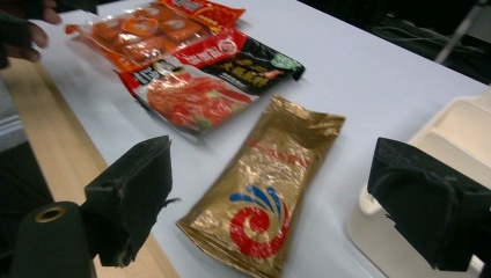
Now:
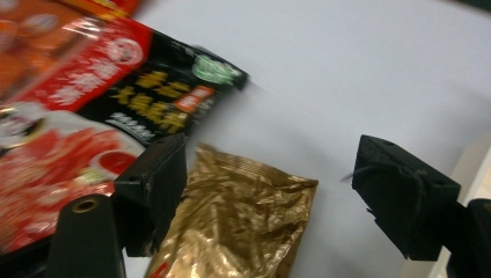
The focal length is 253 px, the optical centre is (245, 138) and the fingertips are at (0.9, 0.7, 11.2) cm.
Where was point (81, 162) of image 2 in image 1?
[205, 89]
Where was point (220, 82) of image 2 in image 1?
[288, 68]
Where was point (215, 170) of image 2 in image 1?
[282, 110]
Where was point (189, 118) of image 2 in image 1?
[269, 82]
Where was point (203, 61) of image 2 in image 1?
[278, 57]
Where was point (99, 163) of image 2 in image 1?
[216, 91]
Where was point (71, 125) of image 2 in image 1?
[197, 73]
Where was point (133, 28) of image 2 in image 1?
[235, 34]
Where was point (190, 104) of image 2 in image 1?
[270, 75]
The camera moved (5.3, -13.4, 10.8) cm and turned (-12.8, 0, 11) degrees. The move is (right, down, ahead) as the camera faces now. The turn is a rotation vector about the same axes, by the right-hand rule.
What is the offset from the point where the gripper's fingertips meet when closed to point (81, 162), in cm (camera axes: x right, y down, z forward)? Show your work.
Same point in image 1: (205, 89)
Lens distortion: small
With the camera's turn undone = (205, 89) rotated by (12.8, 0, -11) degrees = (187, 36)
Disparity in y = 36 - 162 = -126 px
Pixels from centre = 36 - 138 = -102 px
Depth = (focal length × move down - pixels from centre × move ahead) / disparity = (253 × (-13.4) - (-102) × 10.8) / (-126) = (-3390.2 - (-1101.6)) / (-126) = -2288.6 / (-126) = 18.2 cm
Right of the camera = (x - centre x) × depth / focal length = (81 - 245) × 18.2 / 253 = -11.8 cm
Down from the camera = (y - centre y) × depth / focal length = (162 - 138) × 18.2 / 253 = 1.7 cm
Offset = (right, down, depth) - fingertips = (-11.8, 1.7, 18.2) - (0.9, 0.7, 11.2) = (-12.7, 1.0, 7.0) cm
Between the fingers? no
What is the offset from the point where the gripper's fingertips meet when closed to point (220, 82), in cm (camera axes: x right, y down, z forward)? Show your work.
Same point in image 1: (288, 68)
Lens distortion: small
With the camera's turn undone = (288, 68) rotated by (12.8, 0, -11) degrees = (271, -6)
Disparity in y = -6 - 82 = -88 px
Pixels from centre = -6 - 138 = -144 px
Depth = (focal length × move down - pixels from centre × move ahead) / disparity = (253 × (-13.4) - (-144) × 10.8) / (-88) = (-3390.2 - (-1555.2)) / (-88) = -1835 / (-88) = 20.9 cm
Right of the camera = (x - centre x) × depth / focal length = (220 - 245) × 20.9 / 253 = -2.1 cm
Down from the camera = (y - centre y) × depth / focal length = (82 - 138) × 20.9 / 253 = -4.6 cm
Offset = (right, down, depth) - fingertips = (-2.1, -4.6, 20.9) - (0.9, 0.7, 11.2) = (-3.0, -5.3, 9.7) cm
Between the fingers? no
